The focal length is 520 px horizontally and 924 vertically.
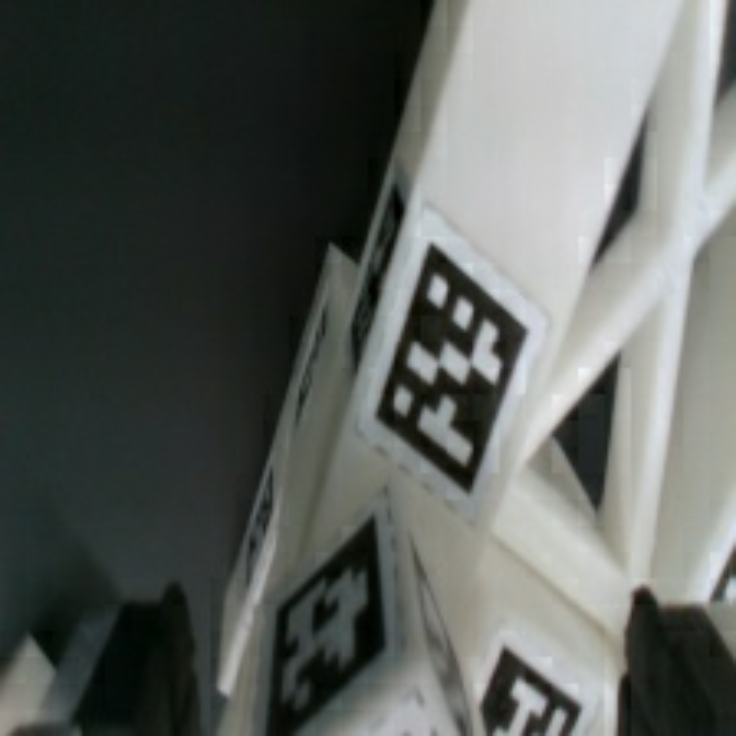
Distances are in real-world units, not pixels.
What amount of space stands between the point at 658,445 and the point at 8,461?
0.215 meters

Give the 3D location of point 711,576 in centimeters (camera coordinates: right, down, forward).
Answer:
(7.3, 2.6, 11.3)

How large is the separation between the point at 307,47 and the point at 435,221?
101 millimetres

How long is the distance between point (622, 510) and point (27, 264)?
19.1cm

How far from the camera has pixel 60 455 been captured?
195mm

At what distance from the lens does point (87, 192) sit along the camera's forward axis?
177mm

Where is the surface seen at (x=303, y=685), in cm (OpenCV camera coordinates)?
(-1.0, 2.7, 7.8)

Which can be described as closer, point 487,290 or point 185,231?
point 487,290

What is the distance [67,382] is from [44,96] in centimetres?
5.7

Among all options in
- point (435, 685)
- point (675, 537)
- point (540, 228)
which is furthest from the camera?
point (675, 537)

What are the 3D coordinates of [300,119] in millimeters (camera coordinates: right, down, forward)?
(-25, -47, 177)

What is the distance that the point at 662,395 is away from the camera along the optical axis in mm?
111

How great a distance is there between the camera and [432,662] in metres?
0.071

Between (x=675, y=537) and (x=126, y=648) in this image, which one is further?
(x=675, y=537)

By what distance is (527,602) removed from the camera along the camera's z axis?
11.0 centimetres

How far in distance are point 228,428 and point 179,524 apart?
31 mm

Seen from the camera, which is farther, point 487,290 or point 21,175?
point 21,175

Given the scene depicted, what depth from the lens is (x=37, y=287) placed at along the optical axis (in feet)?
0.598

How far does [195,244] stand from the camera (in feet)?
0.601

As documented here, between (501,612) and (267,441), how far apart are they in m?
0.116

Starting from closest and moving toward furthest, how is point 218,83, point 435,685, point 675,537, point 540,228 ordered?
point 435,685
point 540,228
point 675,537
point 218,83

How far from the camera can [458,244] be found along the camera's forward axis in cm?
9.0

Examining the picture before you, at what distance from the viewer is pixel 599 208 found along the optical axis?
0.091m
